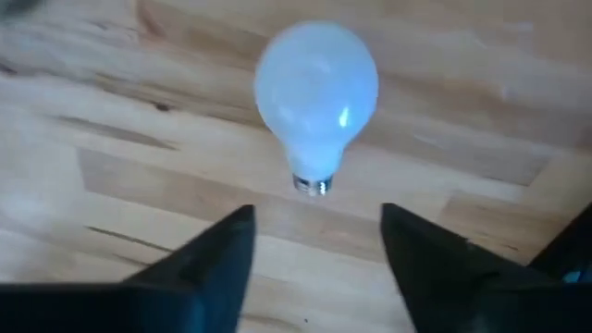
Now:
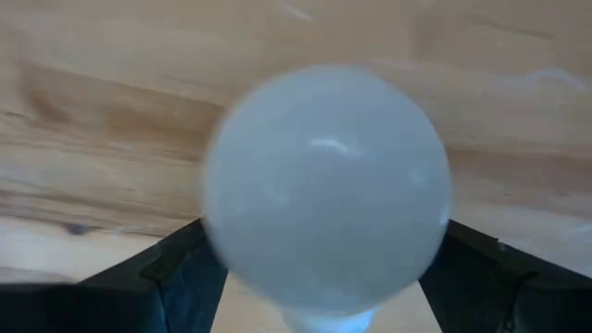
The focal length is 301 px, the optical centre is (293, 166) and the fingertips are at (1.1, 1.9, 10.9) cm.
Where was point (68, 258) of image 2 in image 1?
[158, 126]
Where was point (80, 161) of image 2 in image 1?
[169, 63]
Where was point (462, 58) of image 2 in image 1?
[418, 19]
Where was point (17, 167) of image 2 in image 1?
[129, 64]
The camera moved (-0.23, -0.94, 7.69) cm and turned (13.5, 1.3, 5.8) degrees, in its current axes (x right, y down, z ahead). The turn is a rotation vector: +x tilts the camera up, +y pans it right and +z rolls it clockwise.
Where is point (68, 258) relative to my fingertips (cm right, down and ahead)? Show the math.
In image 1: (158, 126)
Lens distortion: small
Without the rotation = (158, 126) rotated by (-13.5, -1.3, -5.8) degrees = (150, 212)
Parallax in x = 150 − 68 = 82 px
Pixels from centre = 150 − 293 = -143 px
Depth = (focal length × move right − pixels from centre × move ahead) / parallax = (301 × (-0.23) − (-143) × 7.69) / 82 = (-69.23 − (-1099.67)) / 82 = 1030.44 / 82 = 12.6 cm
Right of the camera = (x − centre x) × depth / focal length = (68 − 293) × 12.6 / 301 = -9.4 cm
Down from the camera = (y − centre y) × depth / focal length = (258 − 166) × 12.6 / 301 = 3.9 cm
Offset = (right, down, depth) − fingertips = (-9.4, 3.9, 12.6) − (1.1, 1.9, 10.9) = (-10.5, 2.0, 1.7) cm
Between the fingers? no
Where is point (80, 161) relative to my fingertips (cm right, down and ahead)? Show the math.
In image 1: (169, 63)
Lens distortion: small
Without the rotation = (169, 63) rotated by (-13.5, -1.3, -5.8) degrees = (161, 150)
Parallax in x = 161 − 80 = 81 px
Pixels from centre = 161 − 293 = -132 px
Depth = (focal length × move right − pixels from centre × move ahead) / parallax = (301 × (-0.23) − (-132) × 7.69) / 81 = (-69.23 − (-1015.08)) / 81 = 945.85 / 81 = 11.7 cm
Right of the camera = (x − centre x) × depth / focal length = (80 − 293) × 11.7 / 301 = -8.3 cm
Down from the camera = (y − centre y) × depth / focal length = (161 − 166) × 11.7 / 301 = -0.2 cm
Offset = (right, down, depth) − fingertips = (-8.3, -0.2, 11.7) − (1.1, 1.9, 10.9) = (-9.4, -2.1, 0.8) cm
Between the fingers? no
